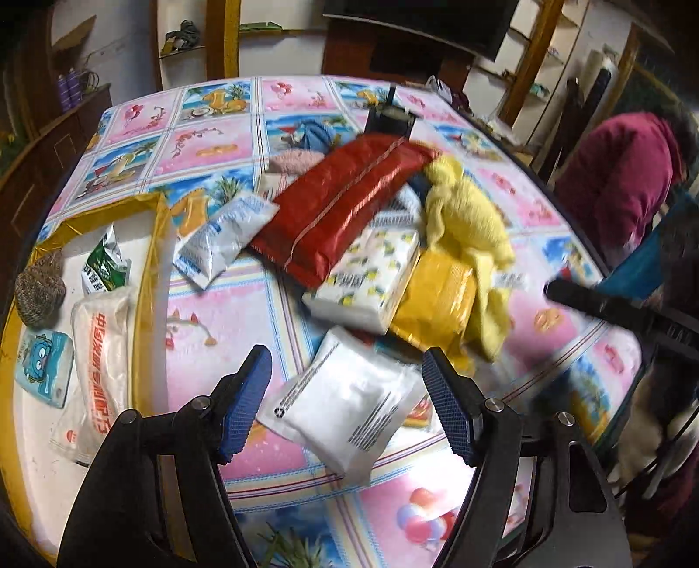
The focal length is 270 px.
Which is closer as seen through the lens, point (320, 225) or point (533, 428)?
point (533, 428)

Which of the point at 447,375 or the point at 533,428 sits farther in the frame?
the point at 447,375

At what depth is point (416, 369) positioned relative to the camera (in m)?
0.169

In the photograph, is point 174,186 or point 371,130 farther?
point 371,130

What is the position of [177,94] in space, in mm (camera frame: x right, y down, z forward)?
(-312, -353, 329)

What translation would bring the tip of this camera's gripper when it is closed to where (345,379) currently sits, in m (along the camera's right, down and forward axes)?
(0.000, 0.018, 0.014)

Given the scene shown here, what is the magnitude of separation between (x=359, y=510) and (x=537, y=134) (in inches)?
116.30

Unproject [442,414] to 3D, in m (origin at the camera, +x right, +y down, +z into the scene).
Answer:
(0.036, 0.048, 0.087)

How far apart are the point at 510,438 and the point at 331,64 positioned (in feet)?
5.624

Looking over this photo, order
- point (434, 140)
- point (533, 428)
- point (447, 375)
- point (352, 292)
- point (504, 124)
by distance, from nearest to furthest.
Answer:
point (533, 428) < point (447, 375) < point (352, 292) < point (434, 140) < point (504, 124)

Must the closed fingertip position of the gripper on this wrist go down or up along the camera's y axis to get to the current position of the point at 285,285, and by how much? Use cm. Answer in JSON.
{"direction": "up", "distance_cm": 3.5}

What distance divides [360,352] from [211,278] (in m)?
0.113

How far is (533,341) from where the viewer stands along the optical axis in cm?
19.6

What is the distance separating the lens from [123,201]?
0.503 ft

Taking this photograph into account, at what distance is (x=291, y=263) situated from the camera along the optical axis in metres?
0.175

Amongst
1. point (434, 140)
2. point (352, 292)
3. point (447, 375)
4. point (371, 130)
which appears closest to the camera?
point (447, 375)

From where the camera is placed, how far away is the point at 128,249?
0.584ft

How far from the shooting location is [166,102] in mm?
318

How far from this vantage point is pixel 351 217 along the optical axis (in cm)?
17.6

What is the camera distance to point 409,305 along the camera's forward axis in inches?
6.58

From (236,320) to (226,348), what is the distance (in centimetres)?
2.1

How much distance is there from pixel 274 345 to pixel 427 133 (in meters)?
0.412

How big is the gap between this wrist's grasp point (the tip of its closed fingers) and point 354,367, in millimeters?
22

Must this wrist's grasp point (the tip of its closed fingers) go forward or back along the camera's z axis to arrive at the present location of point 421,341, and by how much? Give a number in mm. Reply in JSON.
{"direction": "forward", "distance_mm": 35}

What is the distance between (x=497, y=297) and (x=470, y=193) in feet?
0.271

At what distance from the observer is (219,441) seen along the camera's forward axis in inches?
2.39

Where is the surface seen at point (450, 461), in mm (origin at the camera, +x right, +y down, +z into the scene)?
(66, 112, 136)
